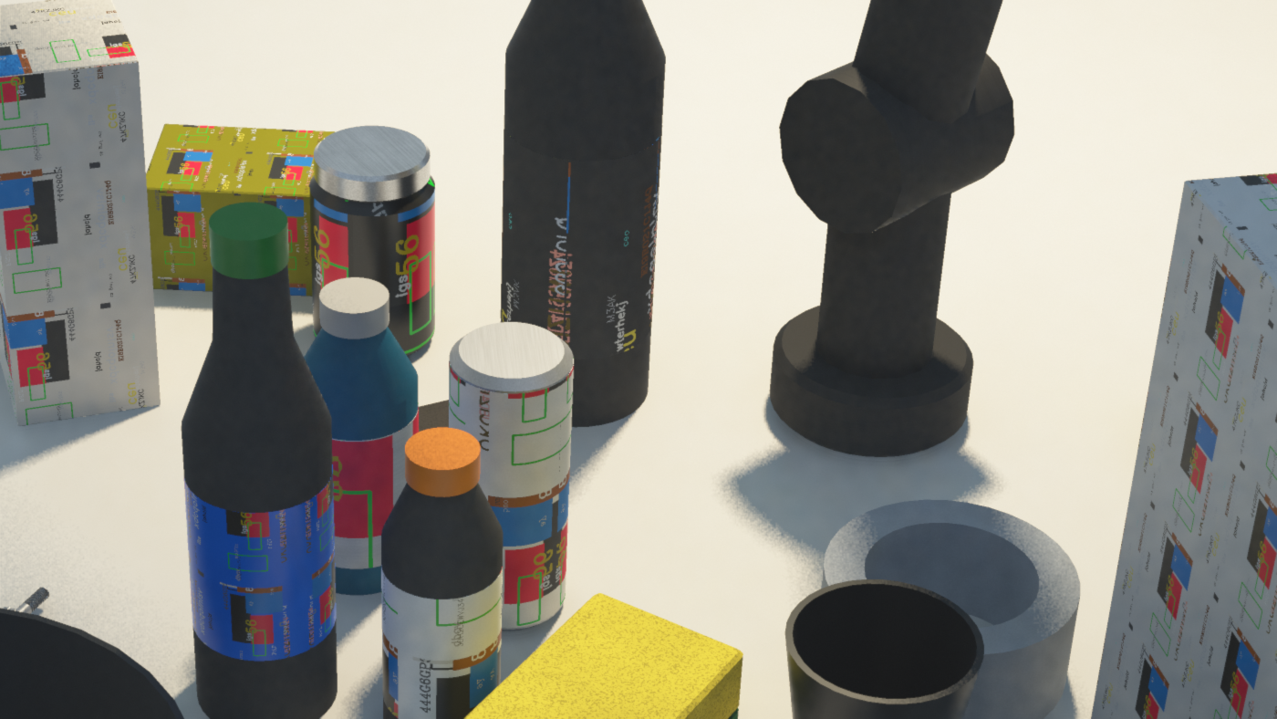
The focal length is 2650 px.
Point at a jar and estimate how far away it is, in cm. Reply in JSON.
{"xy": [377, 224], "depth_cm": 131.0}
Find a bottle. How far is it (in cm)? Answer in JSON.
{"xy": [259, 490], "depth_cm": 104.7}
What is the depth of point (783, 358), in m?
1.319
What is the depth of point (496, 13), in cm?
172.3
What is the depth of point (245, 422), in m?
1.036
